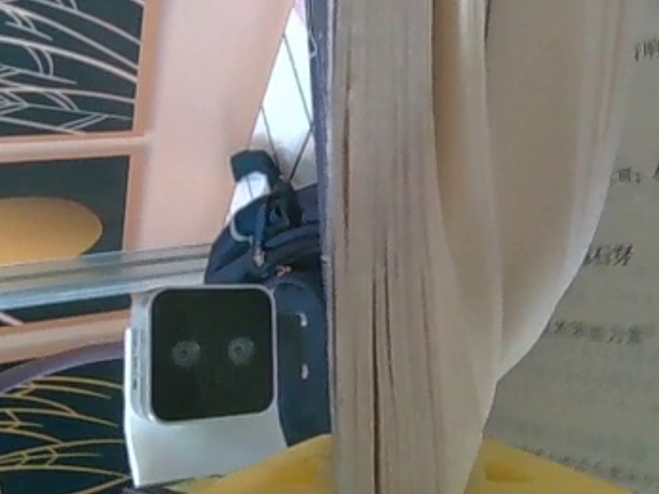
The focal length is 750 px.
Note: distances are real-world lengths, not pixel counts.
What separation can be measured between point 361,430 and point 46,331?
94.3cm

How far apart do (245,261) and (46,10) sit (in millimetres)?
261

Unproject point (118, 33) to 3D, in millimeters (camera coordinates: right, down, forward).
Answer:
(-175, -179, 628)

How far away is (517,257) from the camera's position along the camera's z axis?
3.70 inches

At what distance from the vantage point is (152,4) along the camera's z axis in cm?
60.7

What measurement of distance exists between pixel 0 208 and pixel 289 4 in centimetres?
40.2

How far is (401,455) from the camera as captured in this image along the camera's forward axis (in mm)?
68

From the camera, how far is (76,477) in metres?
0.874

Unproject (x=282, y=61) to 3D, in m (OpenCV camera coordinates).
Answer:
(-0.040, -0.160, 0.643)

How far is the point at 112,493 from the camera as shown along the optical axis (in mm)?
874

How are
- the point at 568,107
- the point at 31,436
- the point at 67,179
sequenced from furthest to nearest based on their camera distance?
the point at 31,436 → the point at 67,179 → the point at 568,107

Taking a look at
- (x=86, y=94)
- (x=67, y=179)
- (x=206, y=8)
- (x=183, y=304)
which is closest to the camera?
(x=183, y=304)

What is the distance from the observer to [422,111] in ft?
0.224

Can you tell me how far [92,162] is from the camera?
78.5 centimetres

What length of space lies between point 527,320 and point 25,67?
0.636 meters

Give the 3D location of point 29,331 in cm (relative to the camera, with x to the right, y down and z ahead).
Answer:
(-35.9, 10.0, 93.6)

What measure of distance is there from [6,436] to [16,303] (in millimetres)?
158

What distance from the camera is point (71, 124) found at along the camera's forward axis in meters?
0.723

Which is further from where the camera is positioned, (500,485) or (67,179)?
(67,179)

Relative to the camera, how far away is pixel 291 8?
62.2 cm

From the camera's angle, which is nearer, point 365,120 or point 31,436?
point 365,120

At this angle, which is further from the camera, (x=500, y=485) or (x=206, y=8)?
(x=206, y=8)
